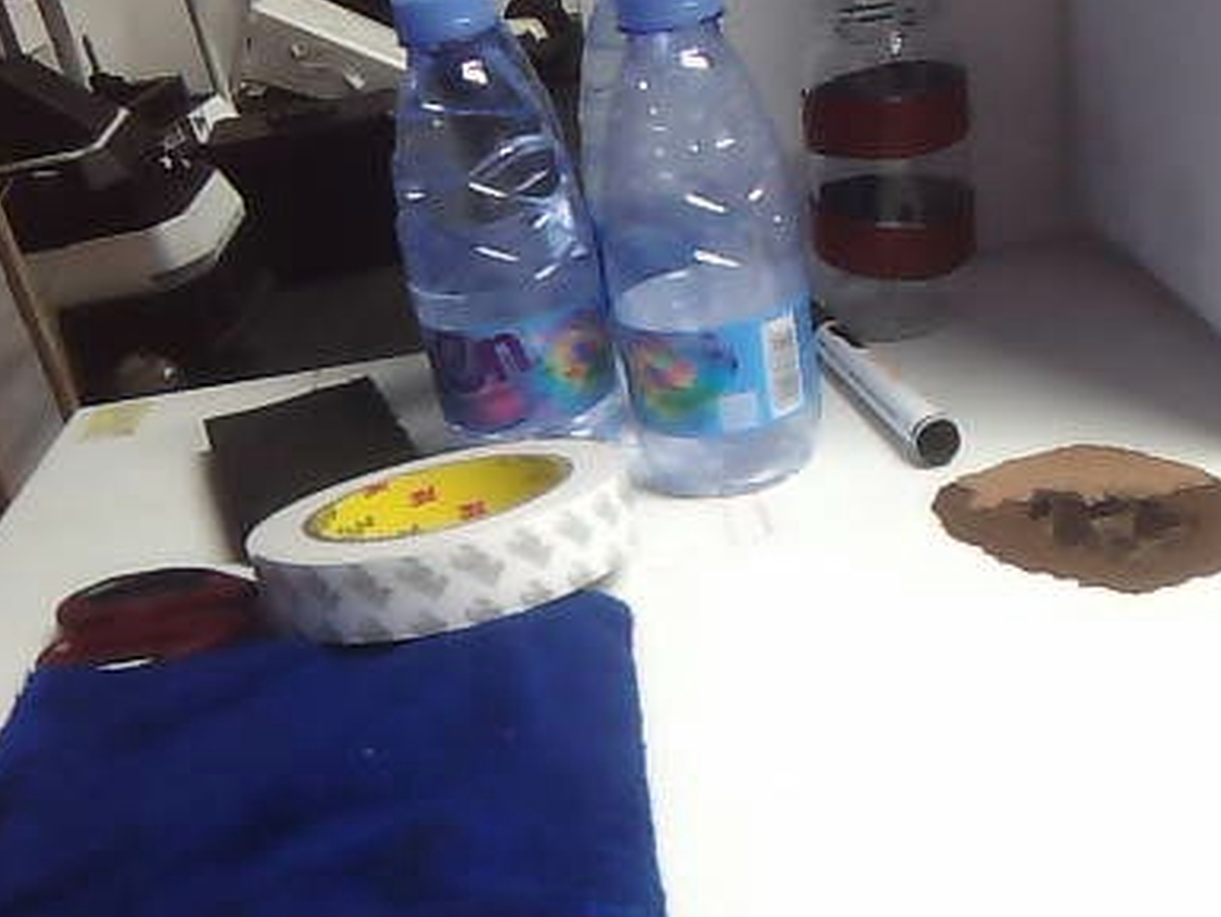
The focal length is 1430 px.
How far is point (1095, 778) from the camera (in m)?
0.346
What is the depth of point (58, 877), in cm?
32.4
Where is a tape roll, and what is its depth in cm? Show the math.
Position in the image: (432, 544)
Edges: (263, 588), (629, 496)
Size in pixels = √((629 − 263)² + (588 − 496)²) = 377 px
True size ≈ 11.1 cm
Depth = focal length × true size / size in pixels = 1430 × 11.1 / 377 = 42.1 cm
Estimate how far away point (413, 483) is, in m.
0.476
